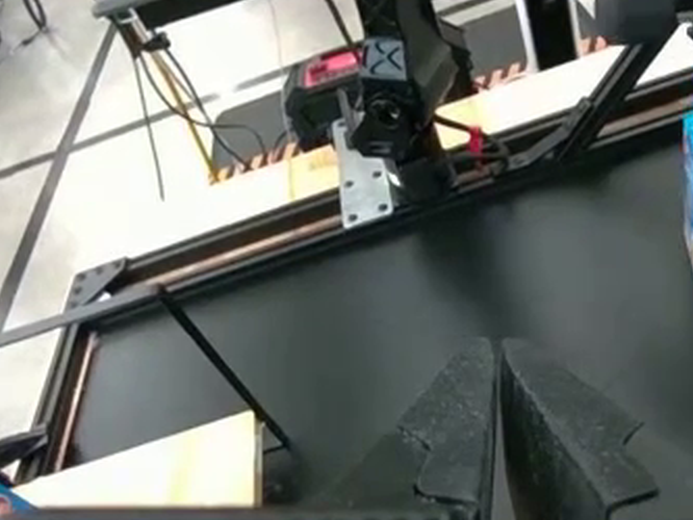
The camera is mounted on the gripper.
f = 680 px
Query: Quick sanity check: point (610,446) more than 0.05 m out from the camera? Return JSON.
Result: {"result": true}
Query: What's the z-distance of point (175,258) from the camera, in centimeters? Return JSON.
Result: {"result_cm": 70.5}
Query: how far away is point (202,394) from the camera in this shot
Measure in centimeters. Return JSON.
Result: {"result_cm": 58.3}
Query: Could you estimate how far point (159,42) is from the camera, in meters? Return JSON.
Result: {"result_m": 1.050}
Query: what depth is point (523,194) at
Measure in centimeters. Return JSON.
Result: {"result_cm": 60.2}
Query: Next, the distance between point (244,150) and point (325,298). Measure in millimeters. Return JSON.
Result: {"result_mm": 1806}
